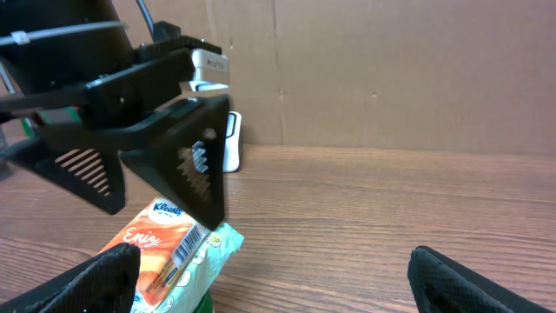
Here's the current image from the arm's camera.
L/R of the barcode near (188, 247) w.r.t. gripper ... left
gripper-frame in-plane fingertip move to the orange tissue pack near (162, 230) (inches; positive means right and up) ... [-3.2, -2.4]
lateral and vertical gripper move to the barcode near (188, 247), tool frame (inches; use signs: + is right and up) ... [-2.4, -2.7]
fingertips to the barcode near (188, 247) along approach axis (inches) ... 3.1
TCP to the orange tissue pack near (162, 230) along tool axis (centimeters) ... 8.6
